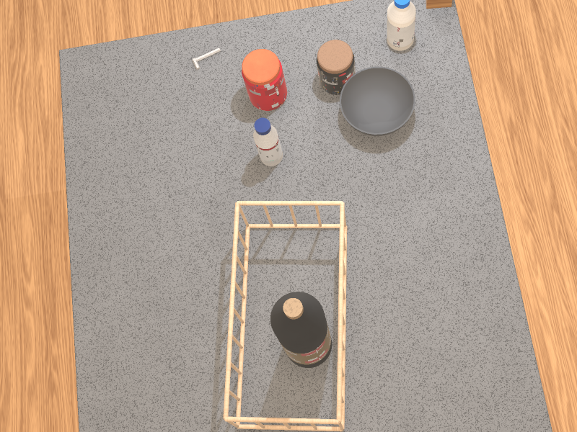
From where the picture was taken, the bottle at (401, 24) is about 1.72 m away.
The camera is separated from the bowl at (377, 101) by 1.78 m.
Subtracting the depth of point (388, 358) from that of point (1, 349) gives 1.03 m.
The scene depth at point (488, 158) is 1.72 m.
Point (14, 64) appears at a camera distance of 2.96 m.
From the viewpoint of this photo, point (423, 87) is 1.78 m away.
Measured from the camera, point (246, 299) is 1.67 m away.
